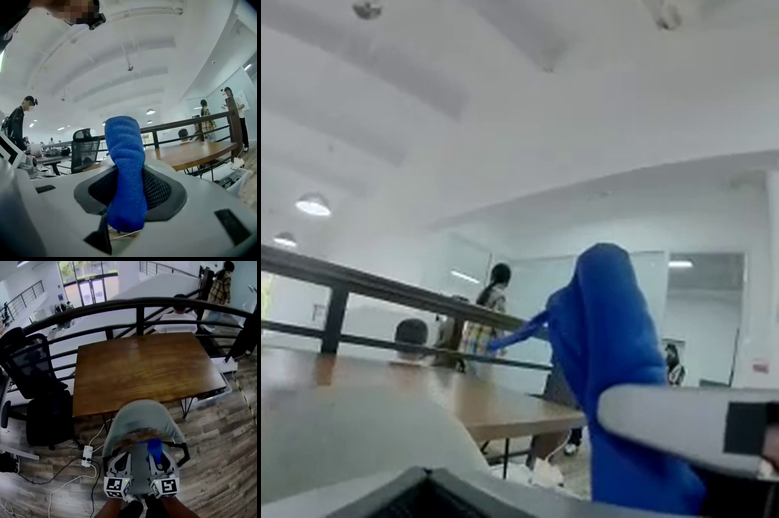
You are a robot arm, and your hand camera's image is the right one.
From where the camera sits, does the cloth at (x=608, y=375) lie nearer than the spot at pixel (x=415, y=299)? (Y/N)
Y

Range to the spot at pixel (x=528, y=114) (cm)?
About 297.8cm.

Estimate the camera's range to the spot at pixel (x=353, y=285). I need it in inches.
Roughly 34.5in from the viewpoint.

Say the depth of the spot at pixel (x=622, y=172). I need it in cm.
I'd say 216.7cm.

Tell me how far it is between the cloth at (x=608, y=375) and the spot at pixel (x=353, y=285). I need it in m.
Just about 0.933m.

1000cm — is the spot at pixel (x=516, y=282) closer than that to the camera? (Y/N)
Y

